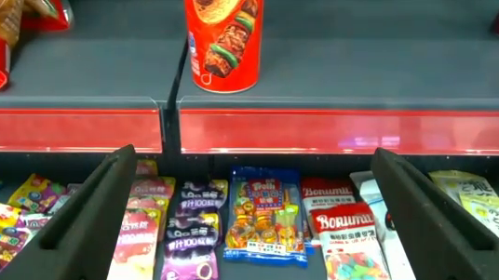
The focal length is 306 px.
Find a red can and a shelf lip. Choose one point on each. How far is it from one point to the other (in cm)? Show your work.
Red can: pixel (223, 40), depth ≈ 25.0 cm
Shelf lip: pixel (308, 129), depth ≈ 27.2 cm
Offset in the image plane ≈ 10.3 cm
Depth offset = 27.2 - 25.0 = 2.2 cm
Distance = √(offset in the image plane² + depth offset²) = √(10.3² + 2.2²) = 10.5 cm
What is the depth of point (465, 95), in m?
0.282
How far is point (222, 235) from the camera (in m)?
0.624
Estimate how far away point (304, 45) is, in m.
0.356
